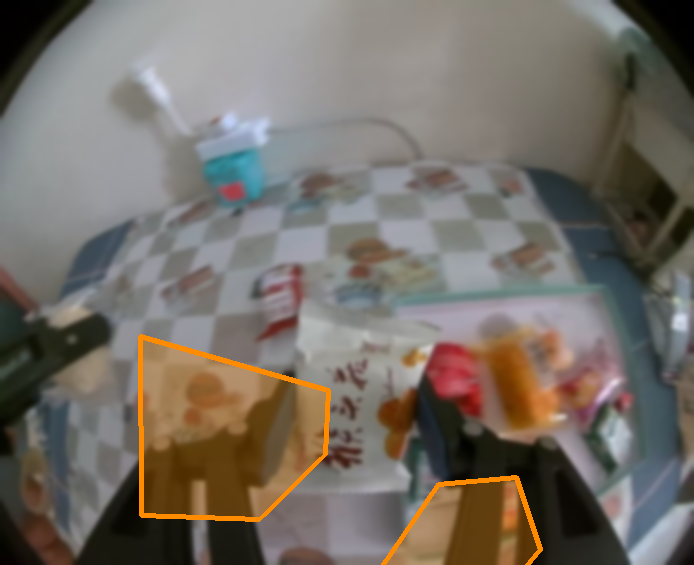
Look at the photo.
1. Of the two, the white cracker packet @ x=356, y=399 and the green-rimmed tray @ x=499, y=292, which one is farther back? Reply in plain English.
Between the white cracker packet @ x=356, y=399 and the green-rimmed tray @ x=499, y=292, the more distant from the lens is the green-rimmed tray.
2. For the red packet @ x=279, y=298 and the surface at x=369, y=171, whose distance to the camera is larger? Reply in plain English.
Ranking the red packet @ x=279, y=298 and the surface at x=369, y=171 by depth, the farther comes out as the surface at x=369, y=171.
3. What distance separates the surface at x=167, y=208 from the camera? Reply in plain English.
The z-distance from the camera to the surface at x=167, y=208 is 16.6 in.
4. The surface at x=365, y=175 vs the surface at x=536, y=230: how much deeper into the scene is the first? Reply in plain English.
From the viewpoint, the surface at x=365, y=175 is farther than the surface at x=536, y=230 by approximately 3.1 in.
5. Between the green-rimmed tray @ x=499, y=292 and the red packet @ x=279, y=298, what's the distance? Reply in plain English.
Going straight from the green-rimmed tray @ x=499, y=292 to the red packet @ x=279, y=298 covers 8.7 in.
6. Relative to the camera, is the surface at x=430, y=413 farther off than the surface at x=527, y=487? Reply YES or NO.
YES
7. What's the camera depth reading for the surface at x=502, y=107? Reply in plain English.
The camera sees the surface at x=502, y=107 at a depth of 12.0 in.
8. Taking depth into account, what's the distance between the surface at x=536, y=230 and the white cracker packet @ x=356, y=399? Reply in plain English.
From the surface at x=536, y=230 to the white cracker packet @ x=356, y=399 it is 14.7 in.
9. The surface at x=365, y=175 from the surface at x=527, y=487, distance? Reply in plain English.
The surface at x=365, y=175 and the surface at x=527, y=487 sit about 16.9 in from each other.
